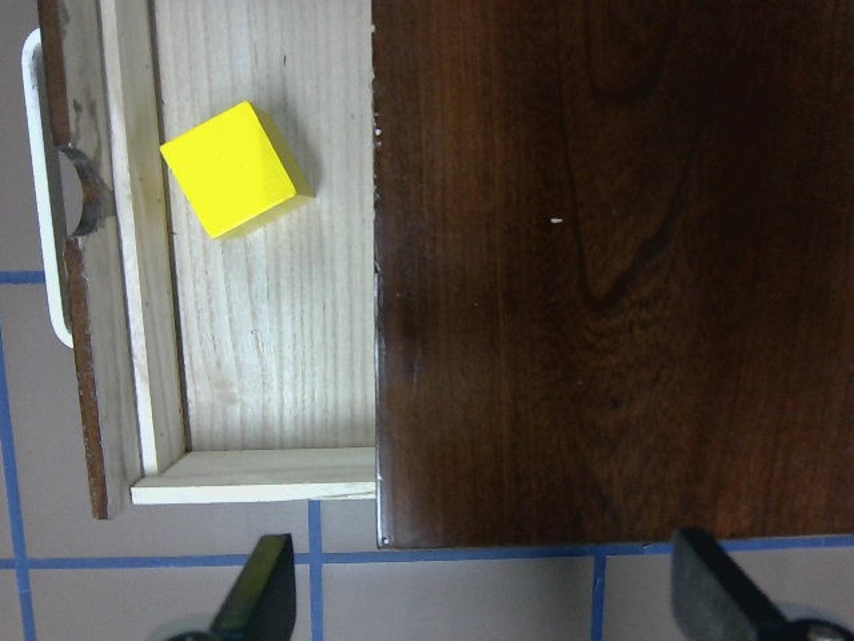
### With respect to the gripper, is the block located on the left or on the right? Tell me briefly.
Left!

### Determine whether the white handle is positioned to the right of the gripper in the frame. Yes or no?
no

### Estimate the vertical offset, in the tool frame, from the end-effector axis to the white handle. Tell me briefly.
About 12.2 centimetres up.

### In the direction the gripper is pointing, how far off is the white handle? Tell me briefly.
About 16.7 centimetres, forward only.

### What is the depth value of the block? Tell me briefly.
About 29.8 centimetres.

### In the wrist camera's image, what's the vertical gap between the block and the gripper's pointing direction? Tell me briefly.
Estimate: 11.5 centimetres up.

